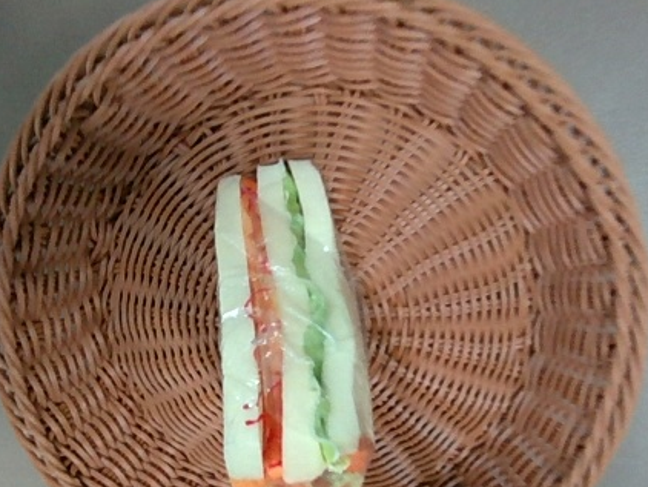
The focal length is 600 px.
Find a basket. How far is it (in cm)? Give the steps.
Location: (519, 234)
Endpoints: (23, 444), (604, 140)
Size in pixels = sqrt((604 - 23)^2 + (444 - 140)^2) = 656 px
Physical size ≈ 28.9 cm
Depth = focal length * physical size / size in pixels = 600 * 28.9 / 656 = 26.4 cm
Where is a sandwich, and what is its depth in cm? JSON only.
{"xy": [290, 332], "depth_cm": 20.8}
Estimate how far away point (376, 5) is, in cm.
22.0
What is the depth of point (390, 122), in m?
0.272
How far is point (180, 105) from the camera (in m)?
0.269
